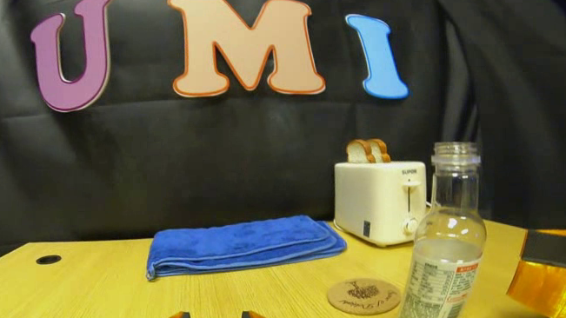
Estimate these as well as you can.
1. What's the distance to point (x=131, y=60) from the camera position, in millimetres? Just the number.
506
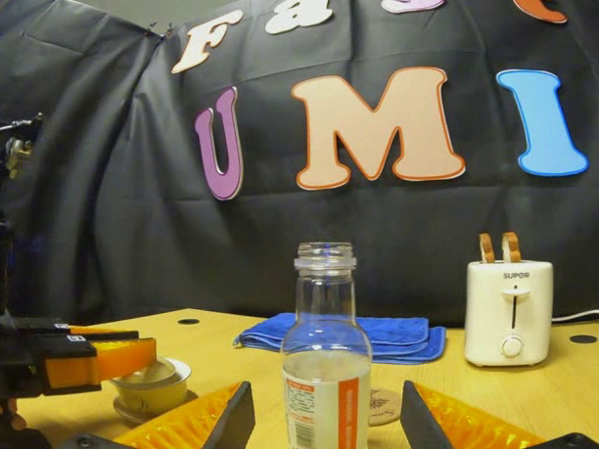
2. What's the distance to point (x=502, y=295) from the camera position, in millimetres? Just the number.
330
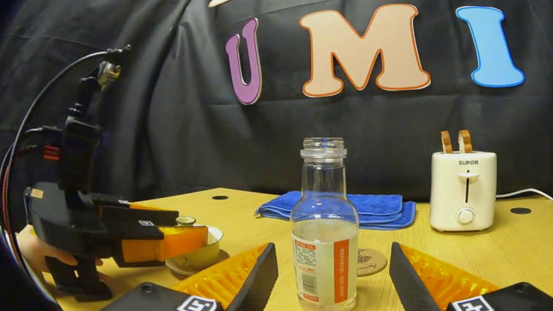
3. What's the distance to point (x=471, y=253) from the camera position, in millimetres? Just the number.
238
